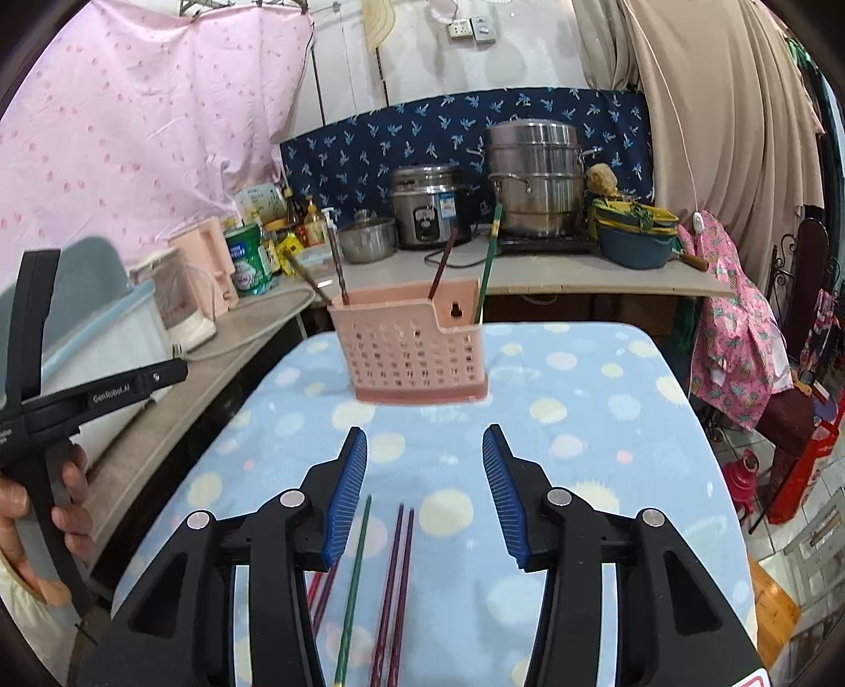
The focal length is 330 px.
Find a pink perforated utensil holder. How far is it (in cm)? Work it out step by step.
Position in the image: (412, 349)
Edge pixels: (343, 351), (482, 337)
Apparent size = √((482 − 343)² + (351 − 337)²) = 140 px
Actual size ≈ 17.7 cm
Distance = focal length × actual size ÷ apparent size = 330 × 17.7 ÷ 140 = 41.7 cm
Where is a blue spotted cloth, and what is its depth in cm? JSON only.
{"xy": [344, 163], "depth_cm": 109.4}
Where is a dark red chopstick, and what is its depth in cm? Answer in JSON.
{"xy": [397, 532], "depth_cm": 27.6}
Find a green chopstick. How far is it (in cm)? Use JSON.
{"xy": [497, 215], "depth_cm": 35.7}
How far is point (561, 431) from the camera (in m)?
0.35
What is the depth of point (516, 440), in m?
0.35
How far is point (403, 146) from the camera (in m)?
1.02
